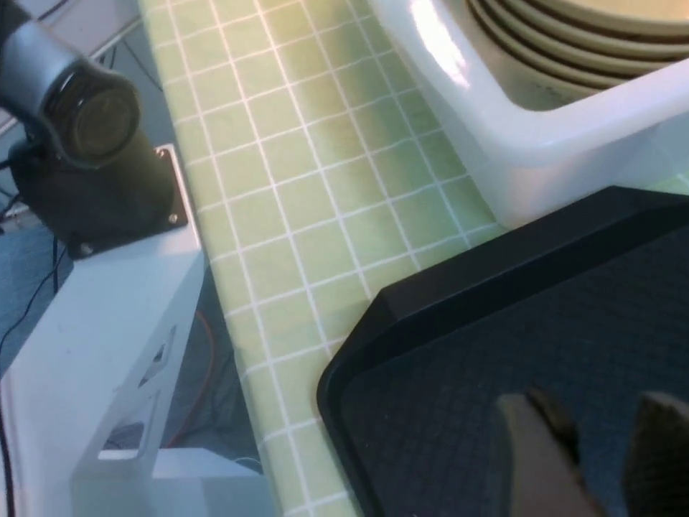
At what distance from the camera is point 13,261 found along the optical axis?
143.0 centimetres

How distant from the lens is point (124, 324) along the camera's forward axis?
1.694 feet

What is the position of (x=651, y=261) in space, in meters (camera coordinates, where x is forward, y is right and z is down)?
(0.441, 0.206, 0.002)

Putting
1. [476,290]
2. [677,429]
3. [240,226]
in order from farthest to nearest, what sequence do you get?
1. [240,226]
2. [476,290]
3. [677,429]

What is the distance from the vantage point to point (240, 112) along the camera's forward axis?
1.829ft

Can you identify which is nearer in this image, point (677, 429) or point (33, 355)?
point (677, 429)

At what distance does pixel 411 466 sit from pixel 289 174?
0.25m

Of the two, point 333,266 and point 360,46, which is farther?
point 360,46

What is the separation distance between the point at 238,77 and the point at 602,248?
13.29 inches

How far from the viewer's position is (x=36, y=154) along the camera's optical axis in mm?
439

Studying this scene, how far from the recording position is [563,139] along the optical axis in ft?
1.07

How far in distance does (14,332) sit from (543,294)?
121.8 centimetres

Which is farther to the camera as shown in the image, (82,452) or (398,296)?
(82,452)

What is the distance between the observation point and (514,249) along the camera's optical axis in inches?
16.81

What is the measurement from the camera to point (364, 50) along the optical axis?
0.57m

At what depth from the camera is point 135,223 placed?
1.641 ft

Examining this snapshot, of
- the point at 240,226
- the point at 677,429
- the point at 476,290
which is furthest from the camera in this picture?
the point at 240,226

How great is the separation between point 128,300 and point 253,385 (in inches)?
5.69

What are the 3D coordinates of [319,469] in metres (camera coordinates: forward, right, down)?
(0.403, -0.016, 0.132)

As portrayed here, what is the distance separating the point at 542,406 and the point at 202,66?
548 millimetres

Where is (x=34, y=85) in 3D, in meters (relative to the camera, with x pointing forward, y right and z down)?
(0.383, -0.181, -0.101)

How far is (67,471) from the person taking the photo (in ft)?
1.71

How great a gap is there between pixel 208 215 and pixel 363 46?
20.7cm
